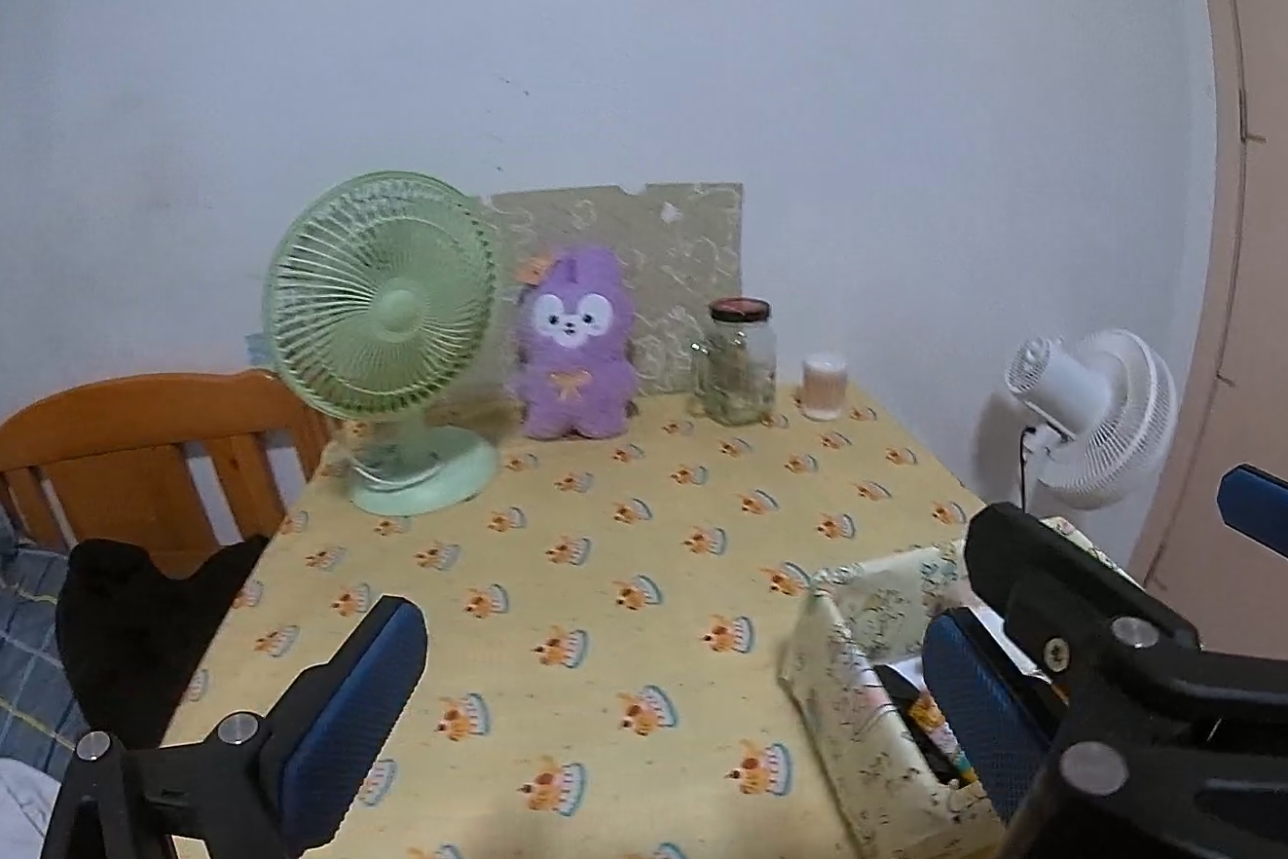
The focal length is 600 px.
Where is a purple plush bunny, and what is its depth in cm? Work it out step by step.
Position in the image: (574, 380)
Edge pixels: (573, 251), (576, 431)
Size in pixels = √((576 − 573)² + (431 − 251)²) = 180 px
True size ≈ 21.7 cm
Distance = focal length × true size / size in pixels = 600 × 21.7 / 180 = 72.3 cm
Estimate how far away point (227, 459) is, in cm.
69.9
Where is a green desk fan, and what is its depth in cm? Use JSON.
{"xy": [380, 292], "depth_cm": 42.5}
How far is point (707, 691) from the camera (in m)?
0.357
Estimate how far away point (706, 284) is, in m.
0.763
